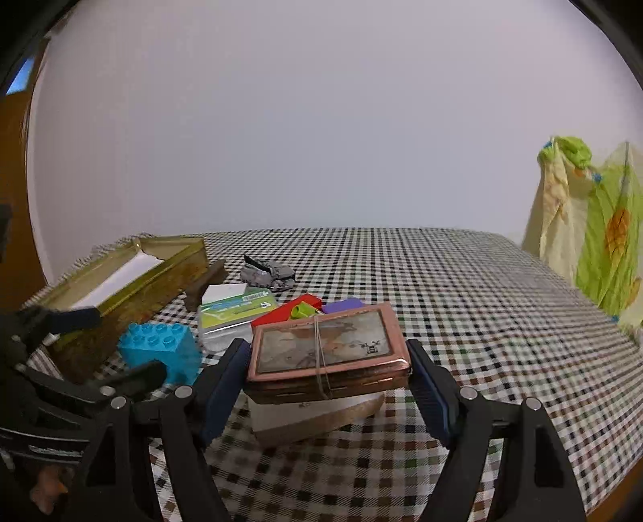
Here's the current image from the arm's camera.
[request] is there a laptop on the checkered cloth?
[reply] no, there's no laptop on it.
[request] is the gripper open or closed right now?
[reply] it's partly open, with its fingers on either side of a copper-coloured case.
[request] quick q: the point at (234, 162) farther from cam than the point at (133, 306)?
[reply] yes
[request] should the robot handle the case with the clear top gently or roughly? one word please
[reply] gently
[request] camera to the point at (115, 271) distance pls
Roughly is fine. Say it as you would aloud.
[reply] thirty-three centimetres
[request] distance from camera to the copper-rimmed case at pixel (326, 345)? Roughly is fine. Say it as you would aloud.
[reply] ten centimetres
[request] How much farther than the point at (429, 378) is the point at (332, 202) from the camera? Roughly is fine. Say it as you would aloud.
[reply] forty-three centimetres
